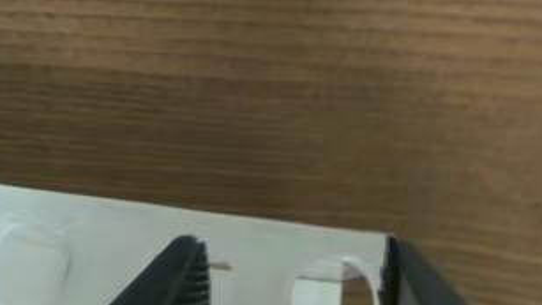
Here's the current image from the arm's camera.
- Report the depth value at point (523, 177). Give it in cm.
- 23.0 cm.
- Tell me how far into the scene point (64, 50) sits, measured from the camera. Give it in cm.
- 22.9 cm.
- What is the Euclidean distance between point (64, 50) and point (500, 64) (cm)?
- 18.2 cm.
